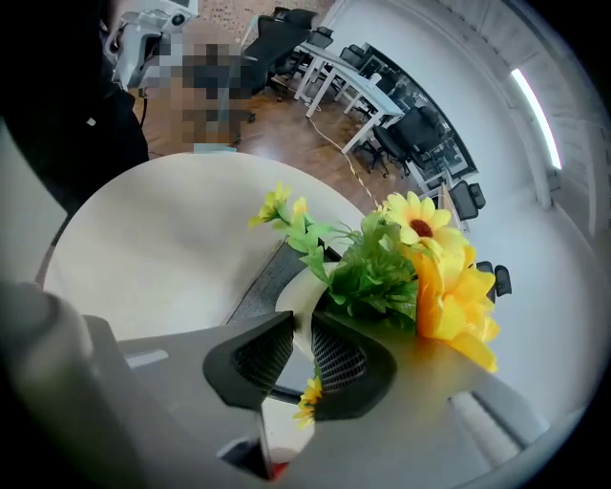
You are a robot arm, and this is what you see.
Q: Depth to the spot at pixel 284,119, please. Roughly is fine.
A: 1.4 metres
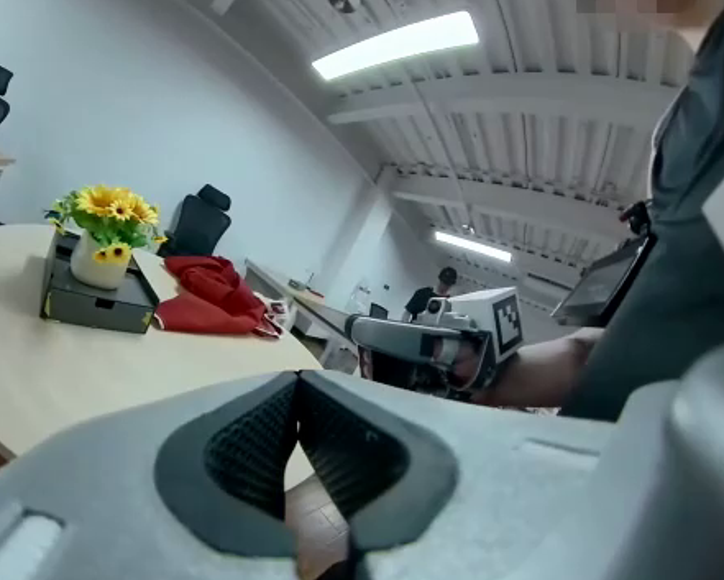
Q: Depth to the flower at 107,216, please. Roughly is fine.
A: 0.2 metres
